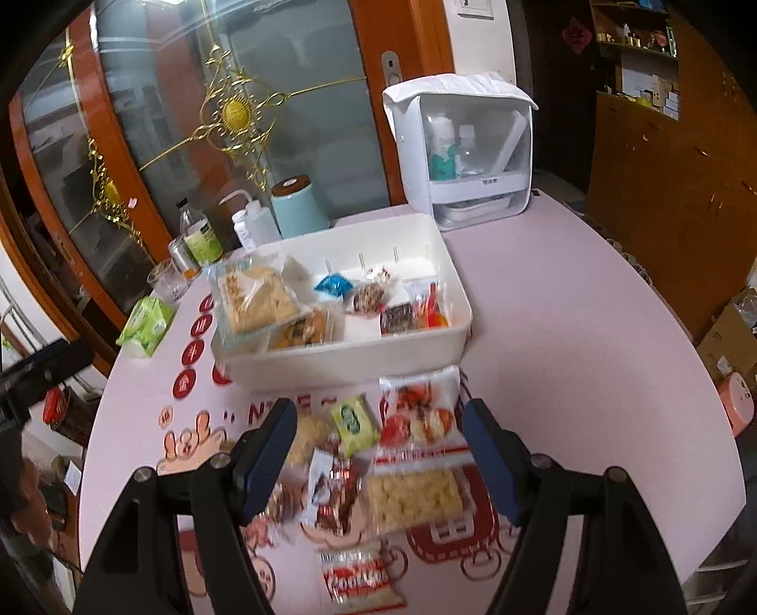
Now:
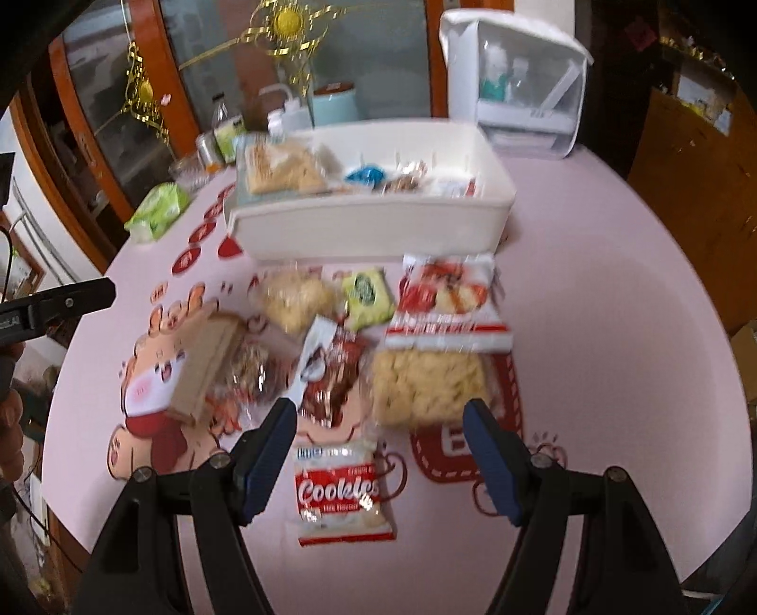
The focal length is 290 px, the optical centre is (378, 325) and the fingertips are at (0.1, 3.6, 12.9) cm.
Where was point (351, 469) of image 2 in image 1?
[364, 564]
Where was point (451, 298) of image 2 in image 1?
[422, 427]
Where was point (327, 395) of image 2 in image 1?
[336, 512]
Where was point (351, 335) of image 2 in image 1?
[346, 463]
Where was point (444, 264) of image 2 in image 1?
[414, 388]
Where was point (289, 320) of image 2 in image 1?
[293, 455]
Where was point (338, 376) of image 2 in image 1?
[341, 498]
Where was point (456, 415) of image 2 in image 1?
[437, 518]
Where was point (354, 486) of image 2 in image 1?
[368, 575]
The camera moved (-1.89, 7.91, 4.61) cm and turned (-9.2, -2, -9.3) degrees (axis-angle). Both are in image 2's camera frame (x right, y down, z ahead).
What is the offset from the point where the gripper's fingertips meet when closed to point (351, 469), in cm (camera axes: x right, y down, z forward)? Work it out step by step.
Match in image 1: (364, 564)
Lens distortion: too large to triangulate
Depth ≈ 18.1 cm
Right of the camera ≈ -1.9 cm
Down from the camera ≈ 9.9 cm
From the fingertips = (right, down, depth) − fingertips = (-1.9, 9.9, 18.1) − (0.1, 3.6, 12.9) = (-2.0, 6.3, 5.2) cm
If I closed now, would that point be between the fingertips? no
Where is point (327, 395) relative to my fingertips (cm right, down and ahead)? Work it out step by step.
Match in image 1: (336, 512)
Lens distortion: too large to triangulate
Depth ≈ 21.1 cm
Right of the camera = (x − centre x) × depth / focal length = (327 − 378) × 21.1 / 290 = -3.7 cm
Down from the camera = (y − centre y) × depth / focal length = (395 − 325) × 21.1 / 290 = 5.1 cm
From the fingertips = (right, down, depth) − fingertips = (-3.7, 5.1, 21.1) − (0.1, 3.6, 12.9) = (-3.8, 1.5, 8.2) cm
If I closed now, would that point be between the fingertips? no
